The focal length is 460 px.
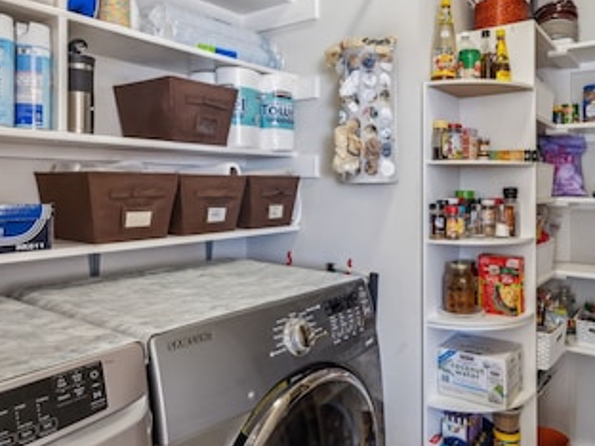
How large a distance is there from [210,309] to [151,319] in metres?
0.12

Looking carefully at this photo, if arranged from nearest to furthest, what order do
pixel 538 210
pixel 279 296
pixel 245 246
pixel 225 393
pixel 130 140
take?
pixel 225 393 → pixel 279 296 → pixel 130 140 → pixel 538 210 → pixel 245 246

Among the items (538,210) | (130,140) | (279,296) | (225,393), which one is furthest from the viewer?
(538,210)

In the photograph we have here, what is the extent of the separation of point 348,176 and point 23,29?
0.99 meters

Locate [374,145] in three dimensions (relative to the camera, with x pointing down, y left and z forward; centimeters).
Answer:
(-27, -28, 158)

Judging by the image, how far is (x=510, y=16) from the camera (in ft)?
5.11

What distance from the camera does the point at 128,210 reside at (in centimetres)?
139

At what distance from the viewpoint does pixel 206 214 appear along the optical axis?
61.7 inches

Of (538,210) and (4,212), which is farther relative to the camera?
(538,210)

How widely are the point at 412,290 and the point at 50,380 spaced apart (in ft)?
3.69

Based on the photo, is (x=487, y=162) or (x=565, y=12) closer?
(x=487, y=162)

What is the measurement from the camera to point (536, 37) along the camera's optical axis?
1.57 metres

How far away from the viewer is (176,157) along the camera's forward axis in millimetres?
1859

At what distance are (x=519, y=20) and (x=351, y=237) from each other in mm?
1024

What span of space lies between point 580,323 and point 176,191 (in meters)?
1.72

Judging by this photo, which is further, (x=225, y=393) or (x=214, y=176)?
(x=214, y=176)

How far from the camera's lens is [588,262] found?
201 centimetres

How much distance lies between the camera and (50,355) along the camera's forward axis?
0.86 metres

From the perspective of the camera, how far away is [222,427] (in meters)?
0.93

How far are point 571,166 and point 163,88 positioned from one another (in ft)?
5.51

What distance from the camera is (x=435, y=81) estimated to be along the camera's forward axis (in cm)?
151

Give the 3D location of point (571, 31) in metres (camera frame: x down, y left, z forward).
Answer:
(-0.85, -1.21, 1.82)

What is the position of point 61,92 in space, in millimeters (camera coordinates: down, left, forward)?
(-334, 568, 1281)
